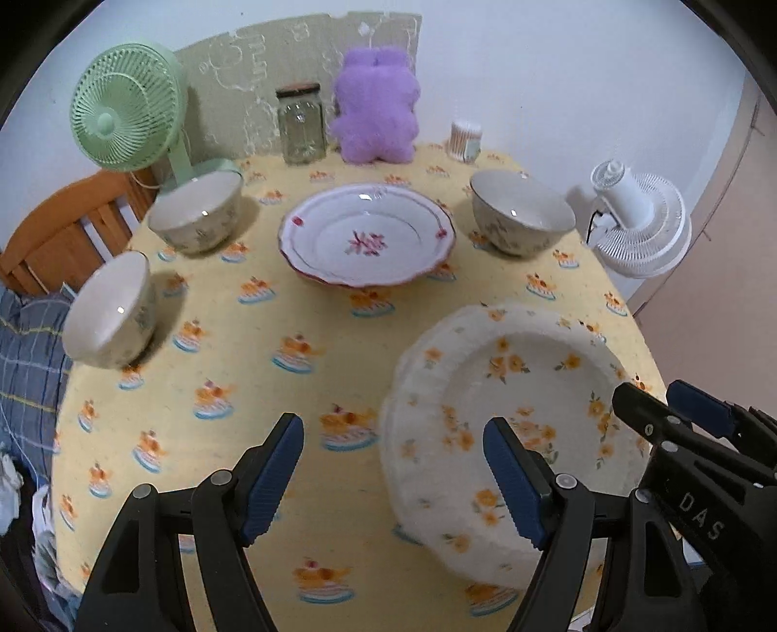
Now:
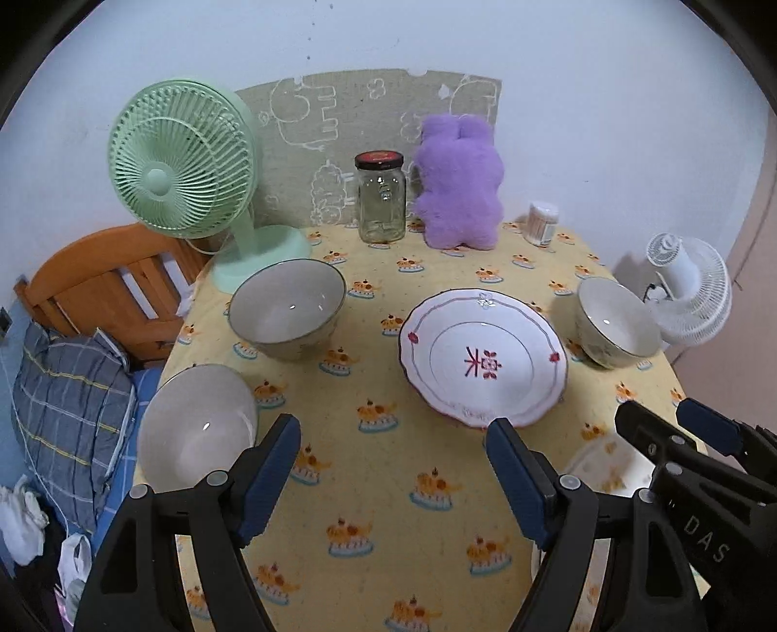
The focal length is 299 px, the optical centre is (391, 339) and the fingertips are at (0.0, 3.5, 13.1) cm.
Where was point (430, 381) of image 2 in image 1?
[305, 254]
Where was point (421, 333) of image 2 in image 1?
[308, 219]
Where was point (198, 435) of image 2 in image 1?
[115, 318]
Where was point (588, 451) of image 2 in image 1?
[462, 314]
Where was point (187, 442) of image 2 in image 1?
[105, 324]
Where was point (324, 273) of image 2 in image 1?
[230, 179]
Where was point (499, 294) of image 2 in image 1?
[393, 186]
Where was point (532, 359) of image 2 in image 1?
[421, 239]
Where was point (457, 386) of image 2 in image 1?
[335, 260]
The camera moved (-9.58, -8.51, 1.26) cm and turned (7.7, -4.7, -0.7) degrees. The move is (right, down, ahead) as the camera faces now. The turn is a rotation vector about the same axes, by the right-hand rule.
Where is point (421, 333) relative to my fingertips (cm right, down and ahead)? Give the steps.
In image 1: (308, 219)
Lens distortion: too large to triangulate
Estimated depth ≈ 31.0 cm
Right of the camera = (x − centre x) × depth ÷ focal length = (421 − 391) × 31.0 ÷ 299 = 3.1 cm
Down from the camera = (y − centre y) × depth ÷ focal length = (333 − 339) × 31.0 ÷ 299 = -0.6 cm
From the fingertips = (right, down, depth) − fingertips = (3.1, -0.6, 31.0) − (0.0, 3.5, 13.1) = (3.1, -4.1, 17.9) cm
Would the fingertips close on that exact spot? no
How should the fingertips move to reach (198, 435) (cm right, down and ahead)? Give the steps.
In image 1: (115, 318)
Lens distortion: too large to triangulate
Estimated depth ≈ 23.0 cm
Right of the camera ≈ -18.3 cm
Down from the camera ≈ 9.1 cm
From the fingertips = (right, down, depth) − fingertips = (-18.3, 9.1, 23.0) − (0.0, 3.5, 13.1) = (-18.3, 5.6, 9.9) cm
Would the fingertips close on that exact spot? no
